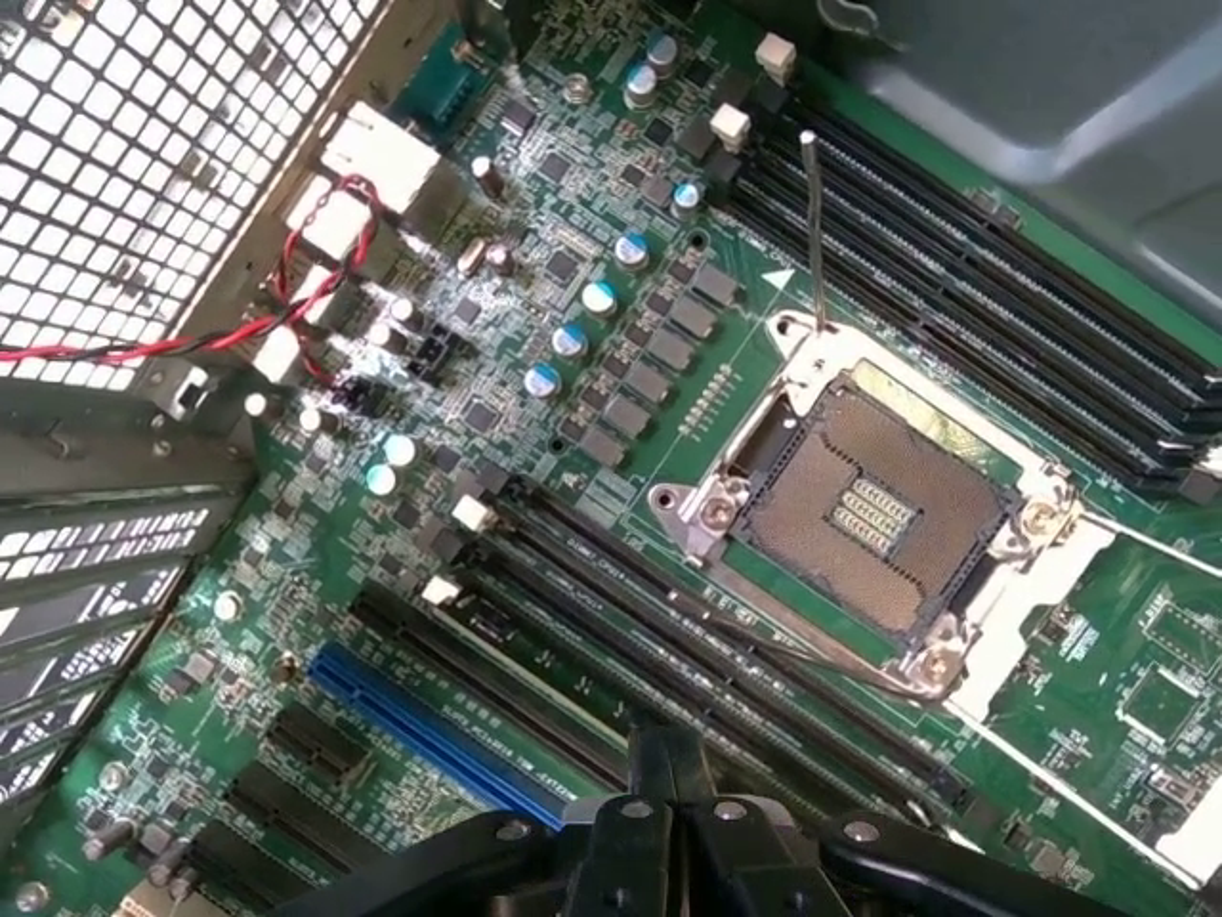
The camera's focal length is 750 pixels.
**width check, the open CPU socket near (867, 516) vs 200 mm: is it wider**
No.

